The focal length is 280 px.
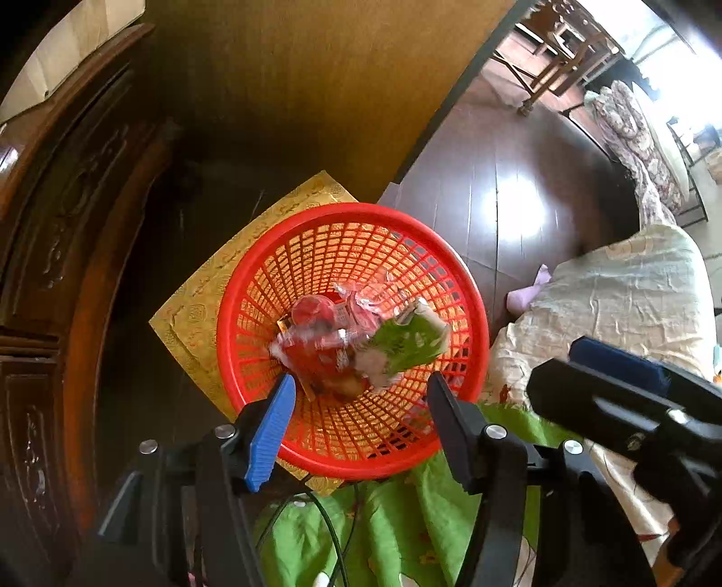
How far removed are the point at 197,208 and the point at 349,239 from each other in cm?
43.6

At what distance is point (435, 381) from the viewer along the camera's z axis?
0.358 feet

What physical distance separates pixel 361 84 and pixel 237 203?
0.352m

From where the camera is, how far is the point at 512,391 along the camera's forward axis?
0.332 m

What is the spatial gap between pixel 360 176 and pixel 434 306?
0.351m

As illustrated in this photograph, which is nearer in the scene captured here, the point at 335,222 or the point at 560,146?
the point at 335,222

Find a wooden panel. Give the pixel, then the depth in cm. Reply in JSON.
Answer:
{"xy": [316, 81], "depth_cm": 28.9}

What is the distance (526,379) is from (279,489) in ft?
1.483

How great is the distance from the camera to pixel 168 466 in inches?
2.22

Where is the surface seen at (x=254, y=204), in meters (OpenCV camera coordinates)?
(-0.223, -0.213, 0.518)

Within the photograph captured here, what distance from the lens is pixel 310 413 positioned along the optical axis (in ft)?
0.912

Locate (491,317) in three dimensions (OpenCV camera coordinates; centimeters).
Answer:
(32.1, 2.6, 63.5)

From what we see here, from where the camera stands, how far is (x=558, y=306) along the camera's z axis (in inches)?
18.02

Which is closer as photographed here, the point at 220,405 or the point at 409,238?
the point at 409,238

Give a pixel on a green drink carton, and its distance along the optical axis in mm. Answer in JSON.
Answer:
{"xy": [406, 343], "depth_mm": 255}

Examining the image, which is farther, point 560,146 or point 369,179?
point 560,146

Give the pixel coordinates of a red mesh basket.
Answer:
(253, 289)

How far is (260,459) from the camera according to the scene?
0.071 metres

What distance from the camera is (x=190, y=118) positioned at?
353 millimetres

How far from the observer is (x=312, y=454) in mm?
177

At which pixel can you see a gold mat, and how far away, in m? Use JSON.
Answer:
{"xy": [199, 312], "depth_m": 0.330}
